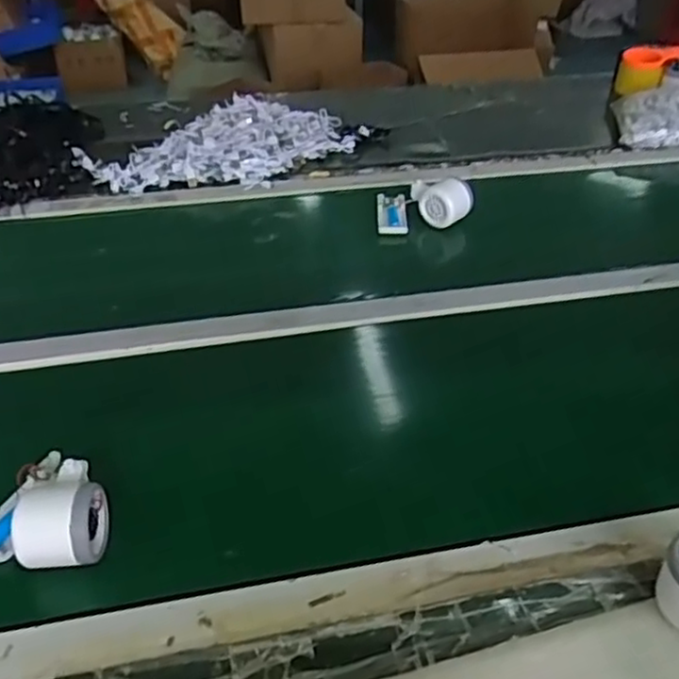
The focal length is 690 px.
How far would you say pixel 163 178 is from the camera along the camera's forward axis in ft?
3.41

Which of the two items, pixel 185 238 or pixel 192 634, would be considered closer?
pixel 192 634

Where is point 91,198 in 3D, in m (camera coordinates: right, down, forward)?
(-0.363, -0.206, 1.010)

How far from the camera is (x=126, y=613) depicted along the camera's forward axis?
47.6 cm

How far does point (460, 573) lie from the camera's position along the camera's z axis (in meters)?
0.51

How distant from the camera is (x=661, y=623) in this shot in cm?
46.8

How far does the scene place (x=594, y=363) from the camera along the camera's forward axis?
0.98 m

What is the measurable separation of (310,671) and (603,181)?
3.216 ft

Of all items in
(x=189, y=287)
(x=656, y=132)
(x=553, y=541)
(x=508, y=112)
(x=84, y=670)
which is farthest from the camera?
(x=508, y=112)

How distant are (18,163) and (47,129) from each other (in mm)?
143

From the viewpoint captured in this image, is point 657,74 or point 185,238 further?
point 657,74

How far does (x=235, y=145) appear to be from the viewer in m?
1.05

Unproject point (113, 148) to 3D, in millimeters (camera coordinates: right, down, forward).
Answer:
(-364, -308, 1114)

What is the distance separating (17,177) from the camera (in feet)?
3.33

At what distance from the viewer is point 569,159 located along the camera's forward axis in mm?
1134

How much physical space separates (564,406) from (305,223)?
18.36 inches

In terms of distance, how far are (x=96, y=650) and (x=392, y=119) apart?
114.8 cm

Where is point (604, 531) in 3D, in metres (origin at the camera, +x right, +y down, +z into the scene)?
(0.209, 0.151, 0.540)

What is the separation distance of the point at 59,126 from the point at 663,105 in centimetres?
101.9

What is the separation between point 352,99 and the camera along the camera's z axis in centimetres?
139.2

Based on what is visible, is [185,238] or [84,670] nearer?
[84,670]

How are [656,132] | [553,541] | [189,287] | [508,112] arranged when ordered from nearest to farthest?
[553,541] → [189,287] → [656,132] → [508,112]

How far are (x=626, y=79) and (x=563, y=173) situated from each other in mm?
402
